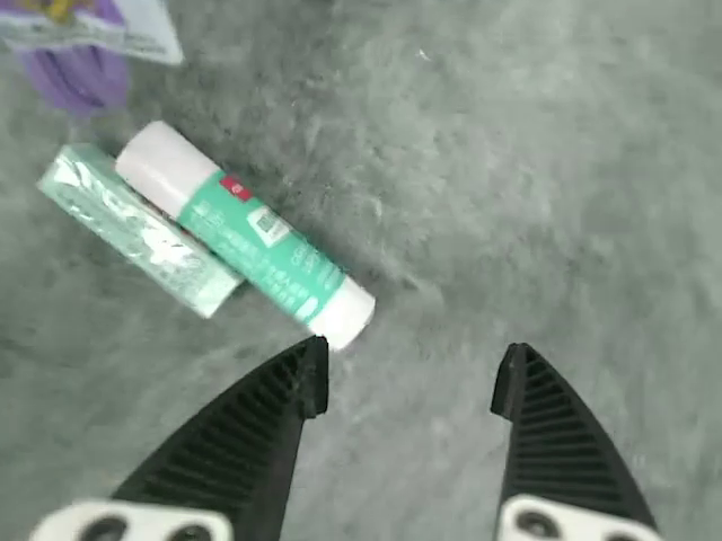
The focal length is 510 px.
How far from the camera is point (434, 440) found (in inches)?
6.93

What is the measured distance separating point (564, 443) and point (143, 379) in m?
0.134

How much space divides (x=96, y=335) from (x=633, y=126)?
0.593ft

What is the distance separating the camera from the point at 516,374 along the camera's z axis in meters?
0.117

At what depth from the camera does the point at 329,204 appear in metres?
0.158

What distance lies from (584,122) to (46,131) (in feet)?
0.529

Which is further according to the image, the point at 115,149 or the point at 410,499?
the point at 410,499

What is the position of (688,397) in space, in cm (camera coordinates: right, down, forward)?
(10.8, 4.3, 17.4)

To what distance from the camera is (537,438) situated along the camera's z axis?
0.095 m

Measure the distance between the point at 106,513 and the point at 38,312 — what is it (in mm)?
118

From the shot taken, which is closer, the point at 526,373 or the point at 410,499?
the point at 526,373

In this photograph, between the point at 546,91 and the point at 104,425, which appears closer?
the point at 546,91

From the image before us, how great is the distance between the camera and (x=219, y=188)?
0.457ft

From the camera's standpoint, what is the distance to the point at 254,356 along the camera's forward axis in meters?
0.168

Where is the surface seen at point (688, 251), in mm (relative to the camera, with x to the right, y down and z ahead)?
(101, -6, 163)

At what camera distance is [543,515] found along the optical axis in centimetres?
7.3

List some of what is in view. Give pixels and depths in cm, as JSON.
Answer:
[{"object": "packet", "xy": [141, 241], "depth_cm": 14.4}]

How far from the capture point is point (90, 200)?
0.140m
